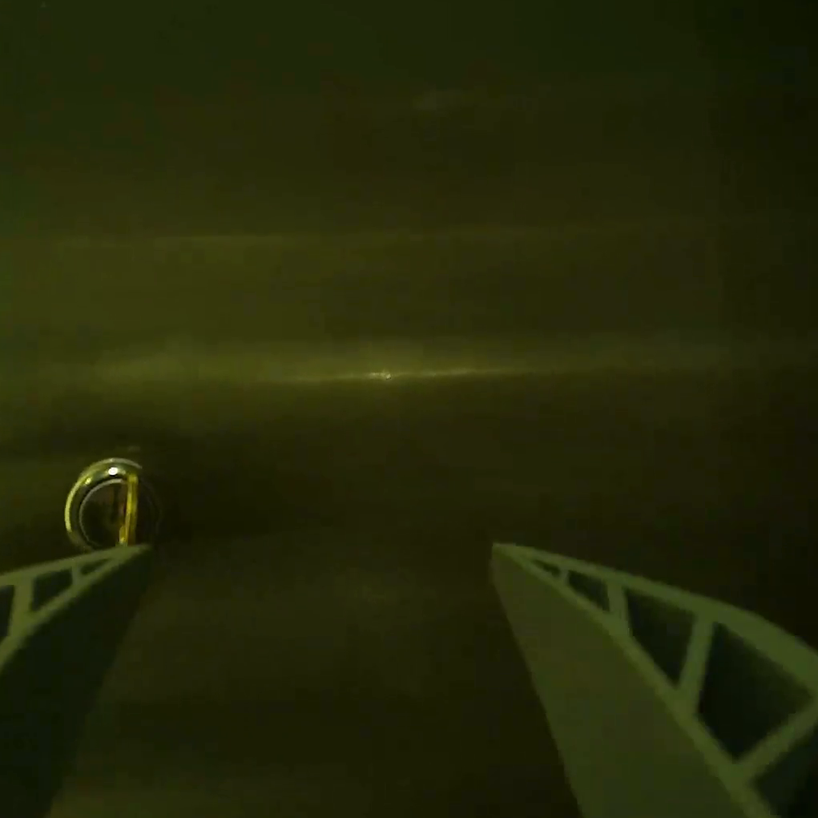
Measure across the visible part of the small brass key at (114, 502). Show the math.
Real size: about 1.8 cm
Edges: (64, 512), (151, 496)
Size in pixels = sqrt((151 - 64)^2 + (512 - 496)^2) = 88 px
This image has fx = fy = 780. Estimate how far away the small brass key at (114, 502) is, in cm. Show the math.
Depth = focal length * real size / size in pixels = 780 * 1.8 / 88 = 16.0 cm
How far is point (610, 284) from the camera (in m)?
0.20
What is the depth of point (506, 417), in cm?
19.0
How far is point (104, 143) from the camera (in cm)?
16.1
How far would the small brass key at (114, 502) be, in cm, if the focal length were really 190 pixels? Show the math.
Depth = focal length * real size / size in pixels = 190 * 1.8 / 88 = 3.9 cm
